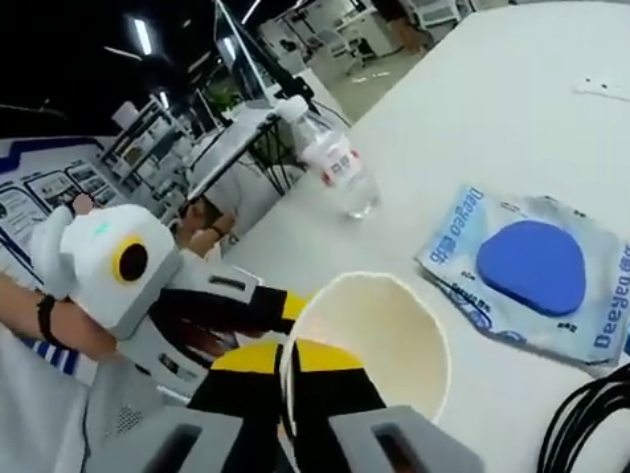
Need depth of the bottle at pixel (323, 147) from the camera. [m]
0.303 metres
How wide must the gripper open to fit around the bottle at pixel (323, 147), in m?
0.055 metres
